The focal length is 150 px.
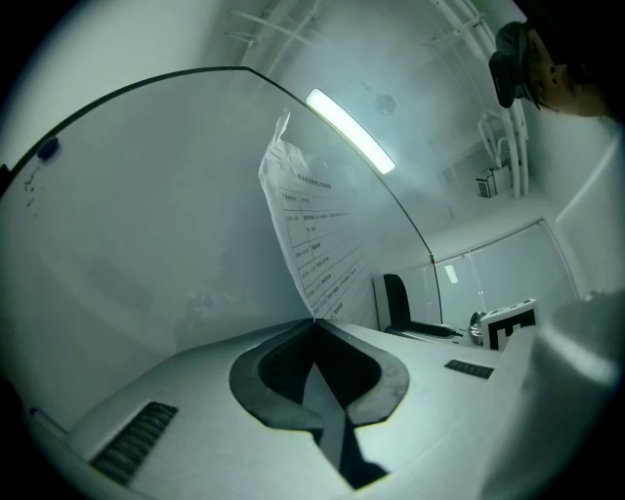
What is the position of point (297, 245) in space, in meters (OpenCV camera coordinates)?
(-0.015, -0.003, 0.140)

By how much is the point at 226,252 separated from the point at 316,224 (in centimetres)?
9.7

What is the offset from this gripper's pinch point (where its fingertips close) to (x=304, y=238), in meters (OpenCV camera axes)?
(-0.017, -0.063, 0.036)

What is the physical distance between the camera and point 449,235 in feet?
4.95

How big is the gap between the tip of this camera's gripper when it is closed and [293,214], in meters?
0.10

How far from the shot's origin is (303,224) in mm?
149

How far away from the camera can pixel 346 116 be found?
1.14 meters

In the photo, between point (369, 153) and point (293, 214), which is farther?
point (369, 153)

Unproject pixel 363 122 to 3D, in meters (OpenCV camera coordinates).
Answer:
(0.520, -1.284, 1.184)

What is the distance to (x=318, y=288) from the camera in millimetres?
144

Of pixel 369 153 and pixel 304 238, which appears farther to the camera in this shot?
pixel 369 153

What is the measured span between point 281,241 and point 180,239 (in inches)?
3.12

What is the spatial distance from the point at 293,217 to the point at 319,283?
72 mm

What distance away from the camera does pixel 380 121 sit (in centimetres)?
112.1

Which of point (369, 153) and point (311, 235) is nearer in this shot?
point (311, 235)

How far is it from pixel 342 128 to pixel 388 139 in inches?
20.04

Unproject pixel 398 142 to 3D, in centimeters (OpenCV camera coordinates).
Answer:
(93.2, -115.2, 125.3)

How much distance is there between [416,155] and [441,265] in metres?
1.39

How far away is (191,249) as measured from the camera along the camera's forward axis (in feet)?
0.26

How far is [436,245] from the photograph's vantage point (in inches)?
63.53

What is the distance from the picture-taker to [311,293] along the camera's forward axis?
13.8 cm

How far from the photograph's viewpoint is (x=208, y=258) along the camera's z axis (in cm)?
8.5

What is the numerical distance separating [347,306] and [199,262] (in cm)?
15.0
